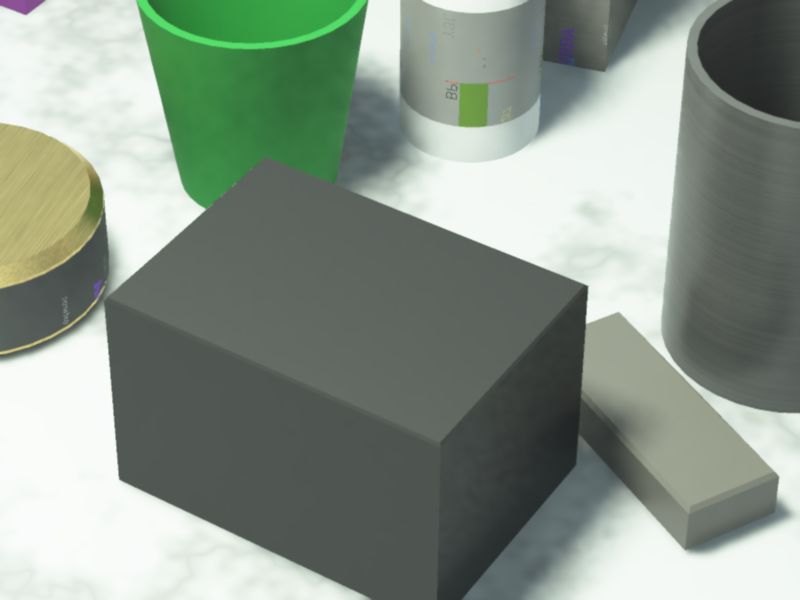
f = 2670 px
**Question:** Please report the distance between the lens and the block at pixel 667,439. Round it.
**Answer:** 78 centimeters

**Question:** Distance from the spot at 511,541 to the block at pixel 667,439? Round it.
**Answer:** 5 centimeters

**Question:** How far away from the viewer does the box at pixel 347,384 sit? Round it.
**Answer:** 72 centimeters

